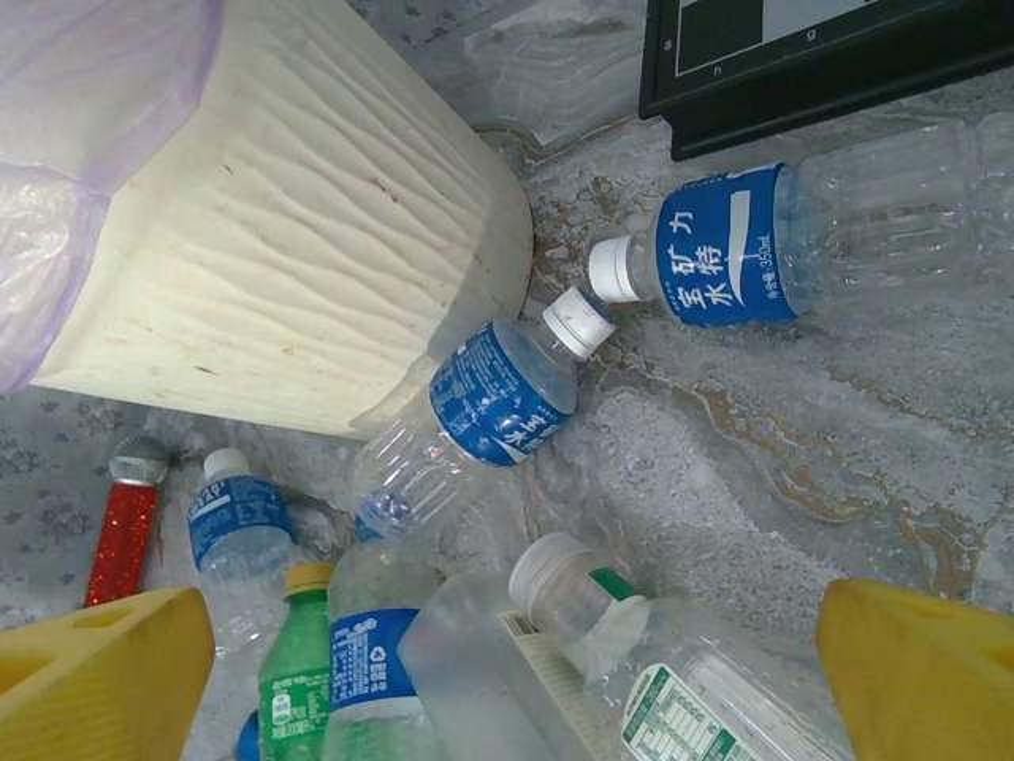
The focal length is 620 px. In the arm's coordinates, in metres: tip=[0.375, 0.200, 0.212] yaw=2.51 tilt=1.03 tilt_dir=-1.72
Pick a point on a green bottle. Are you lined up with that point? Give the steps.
Green bottle: pixel (297, 665)
Spot straight below the gripper: (827, 632)
Gap right in the image ≈ -0.253 m
Gap up in the image ≈ -0.009 m
Image right, in the arm's axes = (cos(yaw), sin(yaw)) = (cos(2.51), sin(2.51)) = (-0.807, 0.590)
Image up, in the arm's axes = (-sin(yaw), cos(yaw)) = (-0.590, -0.807)
Move = gap right × image right + gap up × image up = -0.253 × (-0.807, 0.590) + (-0.009) × (-0.590, -0.807) = (0.209, -0.142) m
New position = tip + move = (0.375, 0.200) + (0.209, -0.142) = (0.584, 0.058) m
Length of the move = √(0.209² + (-0.142)²) = 0.253 m
Lined up (within 0.02 m)? 0.253 ≥ 0.02, so no
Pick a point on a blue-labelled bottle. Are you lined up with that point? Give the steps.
Blue-labelled bottle: pixel (501, 395)
Spot straight below the gripper: (827, 632)
Gap right in the image ≈ -0.105 m
Gap up in the image ≈ 0.104 m
Image right, in the arm's axes = (cos(yaw), sin(yaw)) = (cos(2.51), sin(2.51)) = (-0.807, 0.590)
Image up, in the arm's axes = (-sin(yaw), cos(yaw)) = (-0.590, -0.807)
Move = gap right × image right + gap up × image up = -0.105 × (-0.807, 0.590) + 0.104 × (-0.590, -0.807) = (0.023, -0.146) m
New position = tip + move = (0.375, 0.200) + (0.023, -0.146) = (0.398, 0.054) m
Length of the move = √(0.023² + (-0.146)²) = 0.148 m
Lined up (within 0.02 m)? 0.148 ≥ 0.02, so no
